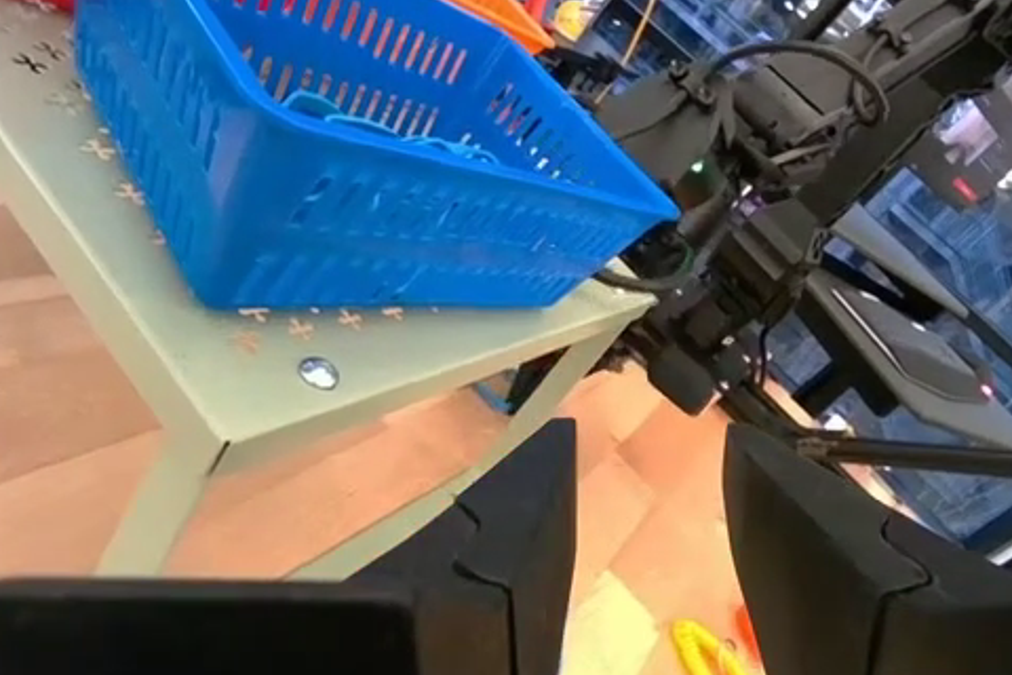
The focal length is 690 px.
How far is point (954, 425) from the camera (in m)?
0.94
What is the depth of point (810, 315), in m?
1.03
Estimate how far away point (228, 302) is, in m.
0.15
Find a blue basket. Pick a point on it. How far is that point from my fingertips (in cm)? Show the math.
Where the fingertips would meet: at (644, 448), depth ~ 11.0 cm
Blue basket: at (319, 214), depth ~ 13.9 cm
Forward = object depth - fingertip depth = 13.9 - 11.0 = 2.9 cm
Right of the fingertips ~ -6.4 cm
Down from the fingertips ~ -4.3 cm
Straight-line distance = sqrt(forward**2 + right**2 + down**2) = sqrt(2.9**2 + (-6.4)**2 + (-4.3)**2) = 8.2 cm
